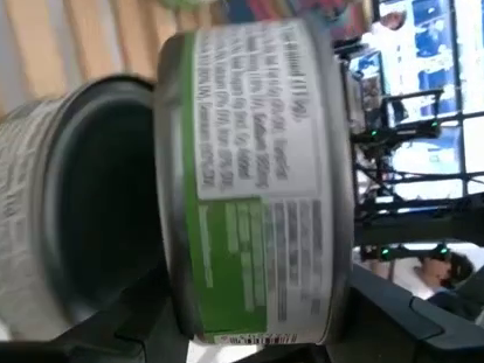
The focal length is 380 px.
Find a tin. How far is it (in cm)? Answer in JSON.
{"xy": [253, 149], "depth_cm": 6.7}
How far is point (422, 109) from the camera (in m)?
3.35
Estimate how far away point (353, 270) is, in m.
0.09
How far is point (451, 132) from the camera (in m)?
3.53
